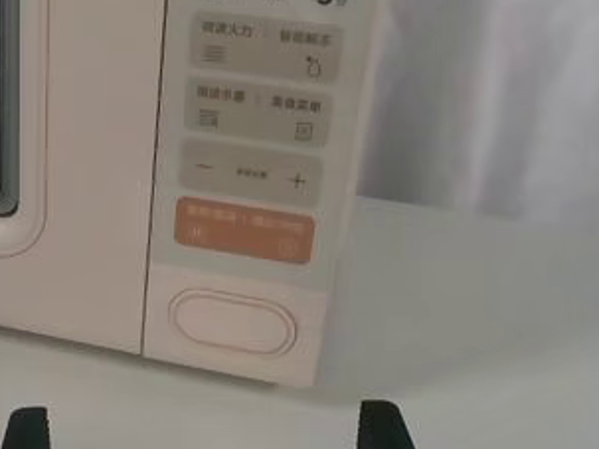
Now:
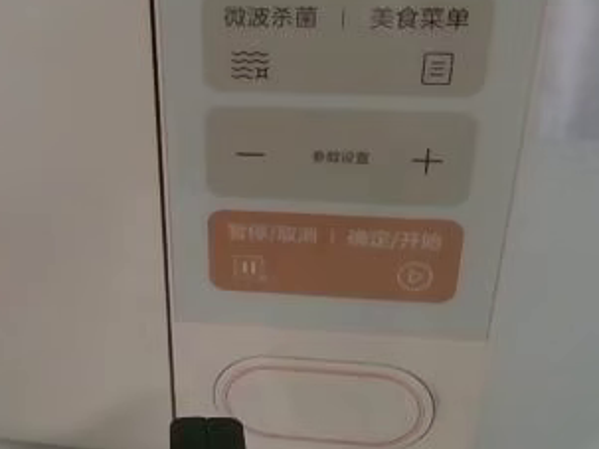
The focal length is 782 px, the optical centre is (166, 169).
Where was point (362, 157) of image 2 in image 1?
[263, 174]
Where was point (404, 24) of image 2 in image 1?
[288, 106]
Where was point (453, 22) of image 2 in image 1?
[313, 108]
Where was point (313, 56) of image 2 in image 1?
[241, 117]
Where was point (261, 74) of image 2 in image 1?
[214, 123]
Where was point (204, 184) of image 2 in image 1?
[177, 181]
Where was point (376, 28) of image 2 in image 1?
[274, 106]
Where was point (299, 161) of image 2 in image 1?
[229, 173]
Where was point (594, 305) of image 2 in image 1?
[437, 314]
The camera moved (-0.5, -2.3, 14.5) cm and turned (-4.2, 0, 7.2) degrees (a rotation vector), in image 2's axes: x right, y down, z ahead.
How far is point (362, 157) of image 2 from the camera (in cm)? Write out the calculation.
In image 1: (263, 174)
Lens distortion: small
Without the rotation = (263, 174) rotated by (4.2, 0, -7.2) degrees = (260, 104)
Shift in x = 260 - 362 = -102 px
Pixels from centre = 260 - 166 = 94 px
Depth = (focal length * move right - pixels from centre * move ahead) / shift = (782 * (-0.5) - 94 * 14.5) / (-102) = (-391 - 1363) / (-102) = -1754 / (-102) = 17.2 cm
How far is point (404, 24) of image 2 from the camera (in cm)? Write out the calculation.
In image 1: (288, 106)
Lens distortion: small
Without the rotation = (288, 106) rotated by (4.2, 0, -7.2) degrees = (277, 33)
Shift in x = 277 - 404 = -127 px
Pixels from centre = 277 - 166 = 111 px
Depth = (focal length * move right - pixels from centre * move ahead) / shift = (782 * (-0.5) - 111 * 14.5) / (-127) = (-391 - 1609.5) / (-127) = -2000.5 / (-127) = 15.8 cm
